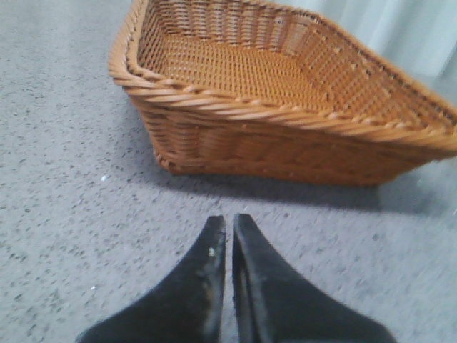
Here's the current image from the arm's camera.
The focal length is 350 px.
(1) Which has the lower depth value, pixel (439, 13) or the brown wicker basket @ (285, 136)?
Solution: Between the brown wicker basket @ (285, 136) and pixel (439, 13), the nearer to the camera turns out to be the brown wicker basket @ (285, 136).
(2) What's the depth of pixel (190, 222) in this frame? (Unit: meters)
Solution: From where the picture was taken, pixel (190, 222) is about 0.192 meters away.
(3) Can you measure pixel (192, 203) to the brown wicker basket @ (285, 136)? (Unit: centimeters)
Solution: The 3D distance between pixel (192, 203) and the brown wicker basket @ (285, 136) comes to 6.6 centimeters.
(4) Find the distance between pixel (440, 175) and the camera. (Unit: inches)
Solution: From where the picture was taken, pixel (440, 175) is about 12.2 inches away.
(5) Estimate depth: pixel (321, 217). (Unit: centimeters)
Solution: The estimated depth of pixel (321, 217) from the camera is 22.2 centimeters.
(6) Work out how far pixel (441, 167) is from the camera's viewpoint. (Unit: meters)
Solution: Along the camera's viewing axis, pixel (441, 167) is 0.327 meters out.
